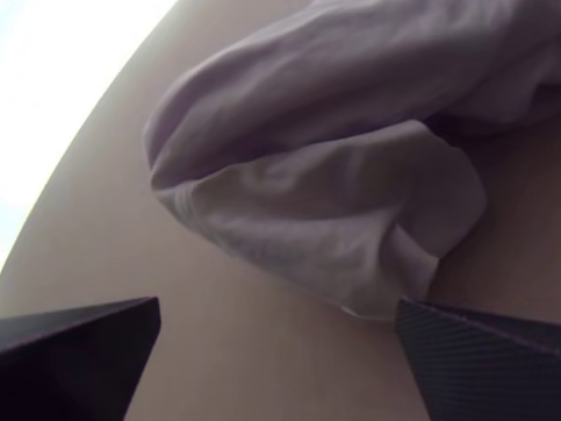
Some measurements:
> Please report the distance between the lens and the point at (x=13, y=41). [m] Round it.
0.44 m
> Can you tell how far the point at (x=70, y=344) is from the camera? [m] Round it.
0.06 m
> please estimate depth for the point at (x=106, y=73)
[m] Round it.
0.56 m
> Tell me the distance from the viewpoint to the point at (x=322, y=412). [m] Round it.
0.23 m
> How far off is the point at (x=511, y=258) from whoever took this picture? [m] Round it.
0.21 m
> the depth at the point at (x=7, y=40)? [m] Round it.
0.44 m
> What's the length of the vector from the point at (x=352, y=166) to the point at (x=70, y=344)? [m] Round it.
0.14 m
> Compute the norm of the vector from the point at (x=106, y=73) to the point at (x=13, y=41). [m] Round it.
0.16 m
